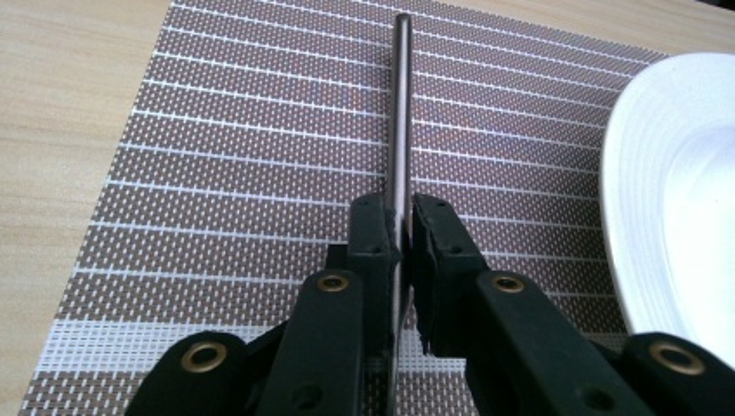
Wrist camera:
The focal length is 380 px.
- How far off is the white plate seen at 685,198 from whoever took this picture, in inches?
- ~5.5in
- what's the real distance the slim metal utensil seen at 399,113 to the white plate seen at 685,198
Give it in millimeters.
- ~113mm
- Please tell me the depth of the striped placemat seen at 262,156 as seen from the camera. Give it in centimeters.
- ~12.0cm
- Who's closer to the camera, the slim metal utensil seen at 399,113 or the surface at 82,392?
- The surface at 82,392
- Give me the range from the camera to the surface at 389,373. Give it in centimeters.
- ~8.3cm
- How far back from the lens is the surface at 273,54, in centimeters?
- ~14.0cm
